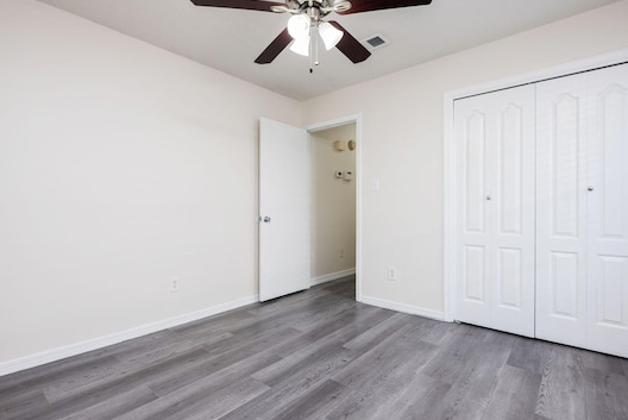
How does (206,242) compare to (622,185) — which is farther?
(206,242)

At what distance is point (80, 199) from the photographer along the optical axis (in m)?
2.15

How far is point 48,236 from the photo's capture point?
200 cm

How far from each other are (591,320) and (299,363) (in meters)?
2.13

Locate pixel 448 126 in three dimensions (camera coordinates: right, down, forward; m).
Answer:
(1.21, -0.75, 2.87)

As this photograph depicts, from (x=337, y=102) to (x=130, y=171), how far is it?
237cm

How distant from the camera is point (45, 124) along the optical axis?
2.02 meters

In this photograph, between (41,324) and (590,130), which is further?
(590,130)

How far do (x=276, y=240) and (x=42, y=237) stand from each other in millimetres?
2084

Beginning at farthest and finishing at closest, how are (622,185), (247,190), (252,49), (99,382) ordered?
(247,190)
(252,49)
(622,185)
(99,382)

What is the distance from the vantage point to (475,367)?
2.04m

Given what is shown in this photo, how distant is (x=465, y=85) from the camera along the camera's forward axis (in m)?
2.81

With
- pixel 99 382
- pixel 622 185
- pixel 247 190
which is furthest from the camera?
pixel 247 190

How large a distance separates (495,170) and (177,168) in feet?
9.14

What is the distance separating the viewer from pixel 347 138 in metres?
4.84

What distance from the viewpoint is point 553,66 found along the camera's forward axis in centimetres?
243

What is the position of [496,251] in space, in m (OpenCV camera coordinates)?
(1.54, 0.36, 2.67)

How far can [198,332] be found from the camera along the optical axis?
252cm

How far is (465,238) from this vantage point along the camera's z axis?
9.22 feet

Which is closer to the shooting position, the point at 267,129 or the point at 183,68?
the point at 183,68

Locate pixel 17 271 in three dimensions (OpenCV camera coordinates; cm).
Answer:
(-195, 41, 187)

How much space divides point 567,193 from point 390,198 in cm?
138

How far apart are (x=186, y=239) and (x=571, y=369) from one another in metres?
3.06
